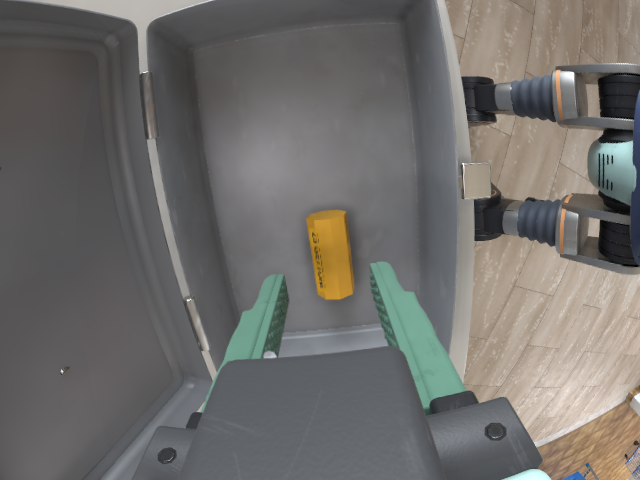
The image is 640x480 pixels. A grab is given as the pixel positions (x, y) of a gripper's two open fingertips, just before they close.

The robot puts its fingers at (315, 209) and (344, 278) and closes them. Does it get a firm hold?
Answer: No

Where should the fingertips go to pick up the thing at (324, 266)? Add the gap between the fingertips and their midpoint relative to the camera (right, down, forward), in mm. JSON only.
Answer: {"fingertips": [[297, 255], [363, 246]], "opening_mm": 47, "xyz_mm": [8, 8, 218]}

